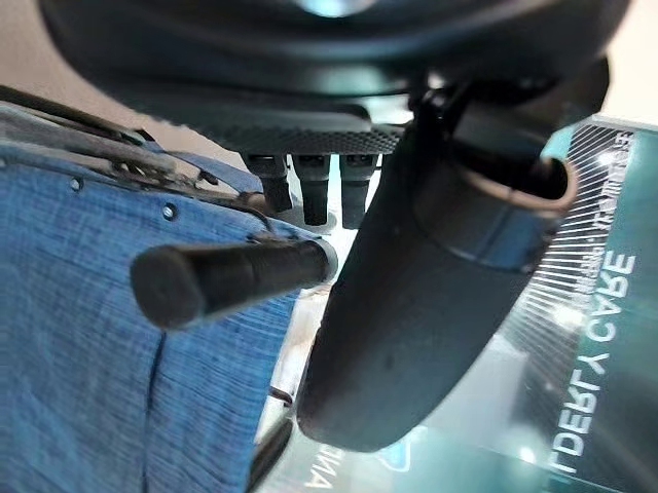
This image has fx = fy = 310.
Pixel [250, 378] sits 9 inches from the camera.
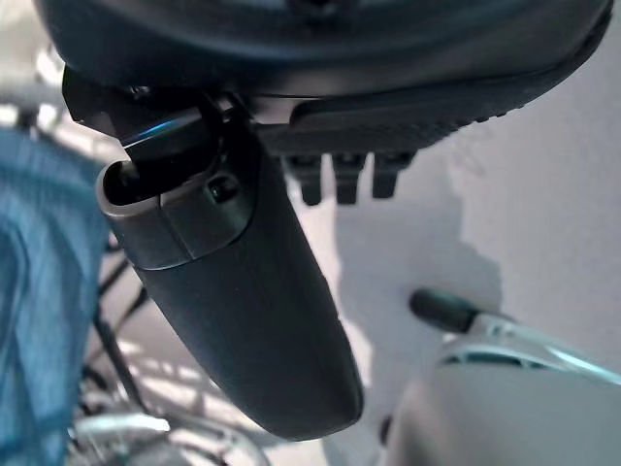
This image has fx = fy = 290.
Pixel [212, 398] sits 25 inches from the camera.
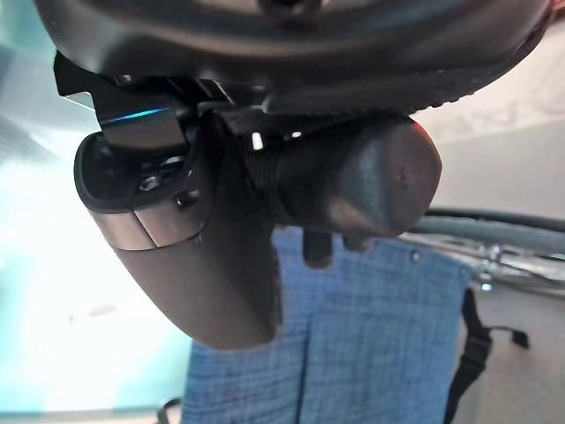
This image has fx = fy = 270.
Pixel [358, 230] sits 3 inches from the camera.
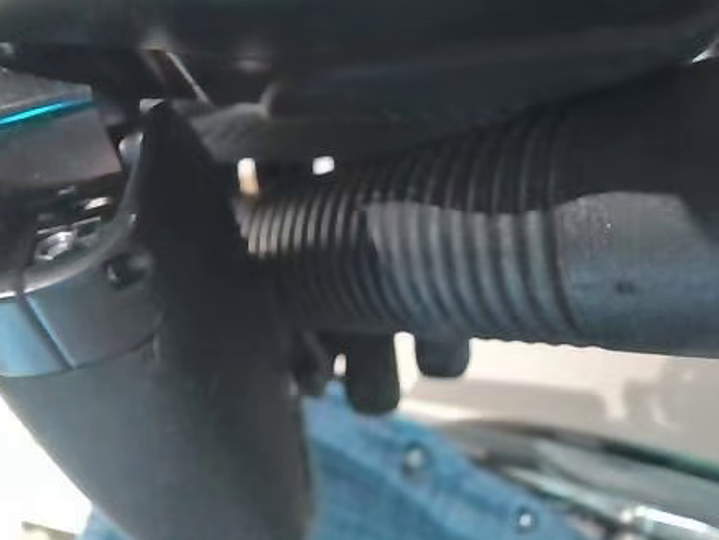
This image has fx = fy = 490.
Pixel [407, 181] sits 3 inches from the camera.
